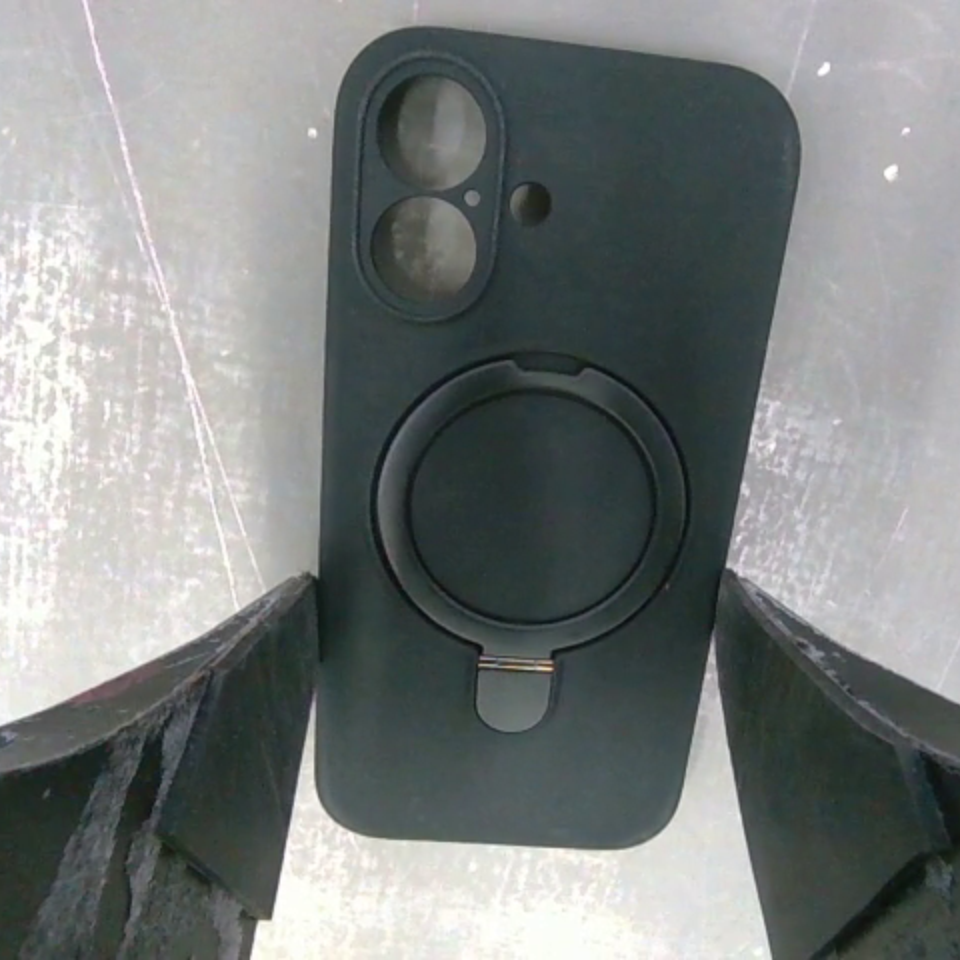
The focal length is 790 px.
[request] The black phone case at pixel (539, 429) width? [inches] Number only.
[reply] 2.9
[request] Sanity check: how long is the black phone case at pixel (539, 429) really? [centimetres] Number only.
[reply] 14.8
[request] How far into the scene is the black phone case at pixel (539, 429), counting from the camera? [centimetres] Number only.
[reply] 13.6
